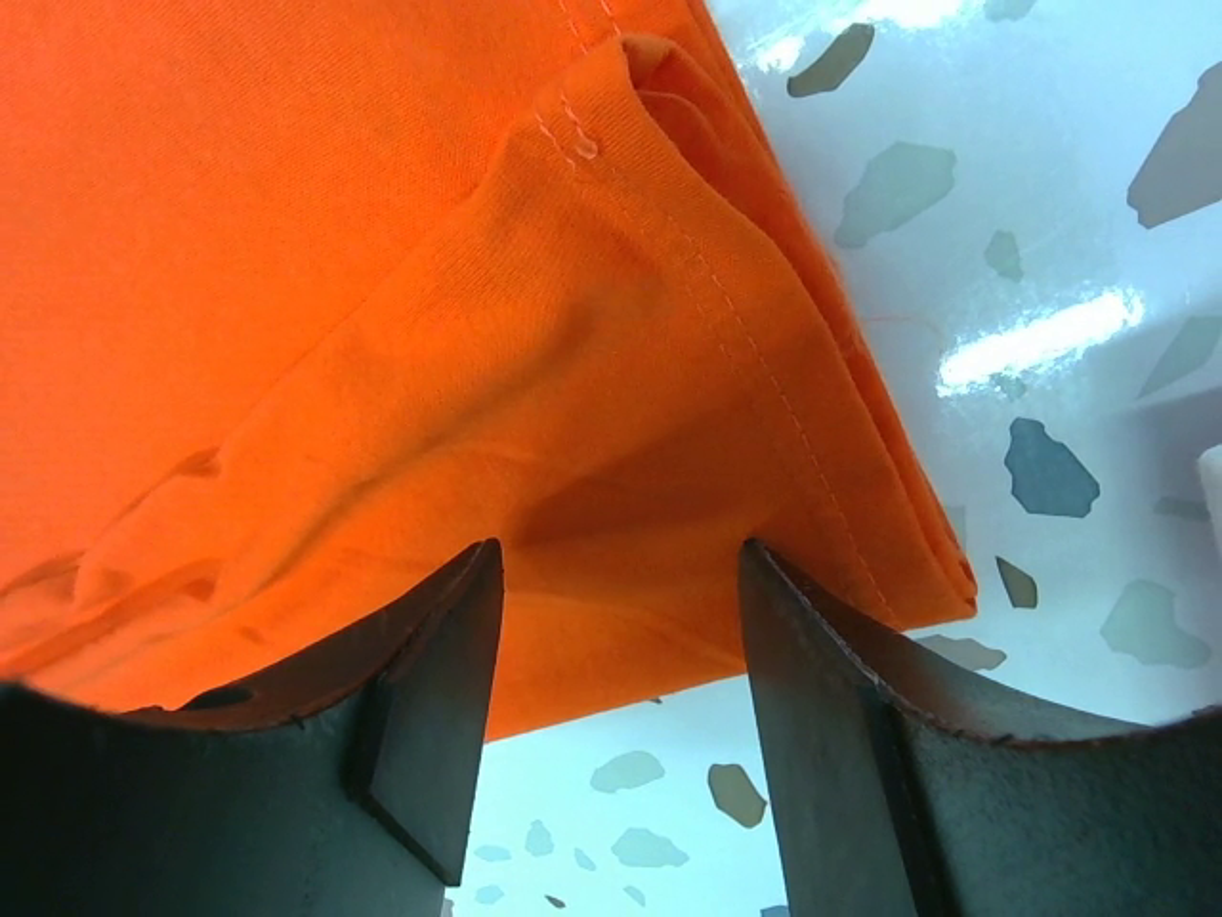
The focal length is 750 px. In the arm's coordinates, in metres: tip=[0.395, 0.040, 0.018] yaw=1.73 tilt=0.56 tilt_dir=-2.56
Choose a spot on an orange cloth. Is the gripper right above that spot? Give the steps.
Orange cloth: pixel (447, 276)
Going straight down, the gripper lands at: (624, 551)
Error right in the picture ≈ -0.032 m
Error up in the picture ≈ 0.054 m
Picture right, in the arm's axes = (cos(yaw), sin(yaw)) = (cos(1.73), sin(1.73)) = (-0.159, 0.987)
Picture up, in the arm's axes = (-sin(yaw), cos(yaw)) = (-0.987, -0.159)
Move = error right × picture right + error up × picture up = -0.032 × (-0.159, 0.987) + 0.054 × (-0.987, -0.159) = (-0.048, -0.040) m
Goal = tip + move = (0.395, 0.040) + (-0.048, -0.040) = (0.347, 0.000) m
Distance to move = √((-0.048)² + (-0.040)²) = 0.062 m
Lined up (within 0.02 m)? 0.062 ≥ 0.02, so no
